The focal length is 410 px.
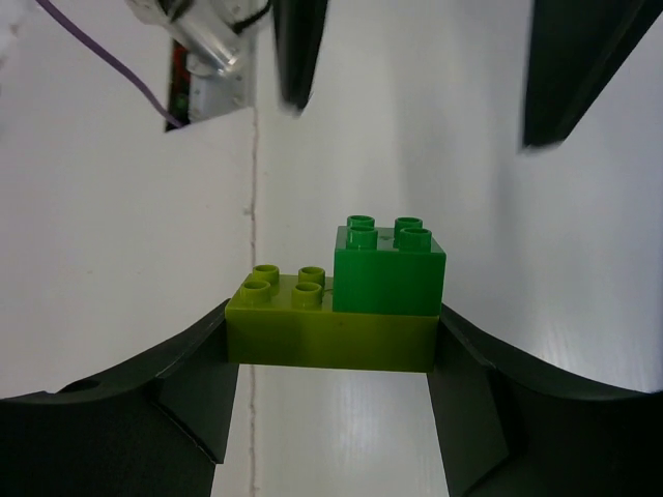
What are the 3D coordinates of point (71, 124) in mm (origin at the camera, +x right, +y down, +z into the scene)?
(-383, -185, 578)

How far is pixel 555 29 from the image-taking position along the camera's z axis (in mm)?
112

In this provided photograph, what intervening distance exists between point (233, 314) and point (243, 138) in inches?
14.43

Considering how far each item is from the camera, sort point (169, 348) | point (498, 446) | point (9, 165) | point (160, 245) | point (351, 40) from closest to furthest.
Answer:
point (498, 446) < point (169, 348) < point (351, 40) < point (160, 245) < point (9, 165)

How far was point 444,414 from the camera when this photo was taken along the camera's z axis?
0.386 ft

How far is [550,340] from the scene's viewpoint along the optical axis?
29.9 cm

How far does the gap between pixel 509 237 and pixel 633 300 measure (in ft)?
0.310

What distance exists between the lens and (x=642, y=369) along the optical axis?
274 mm

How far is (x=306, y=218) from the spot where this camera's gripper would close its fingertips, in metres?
0.261

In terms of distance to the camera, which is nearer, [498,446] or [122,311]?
[498,446]

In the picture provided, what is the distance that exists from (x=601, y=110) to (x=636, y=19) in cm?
26.8

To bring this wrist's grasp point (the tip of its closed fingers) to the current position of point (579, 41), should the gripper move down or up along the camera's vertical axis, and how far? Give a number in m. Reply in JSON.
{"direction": "up", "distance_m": 0.076}

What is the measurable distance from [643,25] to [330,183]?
31.2 cm

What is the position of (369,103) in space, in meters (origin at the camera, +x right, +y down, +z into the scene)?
(0.030, -0.149, 0.403)

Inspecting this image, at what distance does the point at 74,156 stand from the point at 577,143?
23.96 inches

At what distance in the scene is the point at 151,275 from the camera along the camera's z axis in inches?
17.97

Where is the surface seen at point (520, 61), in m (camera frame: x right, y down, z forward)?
(0.158, -0.168, 0.352)

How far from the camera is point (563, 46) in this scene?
0.108m

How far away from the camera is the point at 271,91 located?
0.454m

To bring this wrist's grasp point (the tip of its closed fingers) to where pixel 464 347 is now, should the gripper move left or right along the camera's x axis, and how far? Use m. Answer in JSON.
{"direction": "right", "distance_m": 0.033}

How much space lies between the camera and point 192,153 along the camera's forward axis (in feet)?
1.554

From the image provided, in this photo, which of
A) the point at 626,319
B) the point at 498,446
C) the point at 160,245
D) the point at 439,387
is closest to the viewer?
the point at 498,446

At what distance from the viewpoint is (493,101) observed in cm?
35.4

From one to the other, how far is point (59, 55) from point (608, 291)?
795 millimetres

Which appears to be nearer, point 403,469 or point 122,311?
point 403,469

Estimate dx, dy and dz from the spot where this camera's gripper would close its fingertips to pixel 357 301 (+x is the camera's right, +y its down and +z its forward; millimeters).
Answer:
(8, -8, -30)

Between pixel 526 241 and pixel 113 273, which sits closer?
pixel 526 241
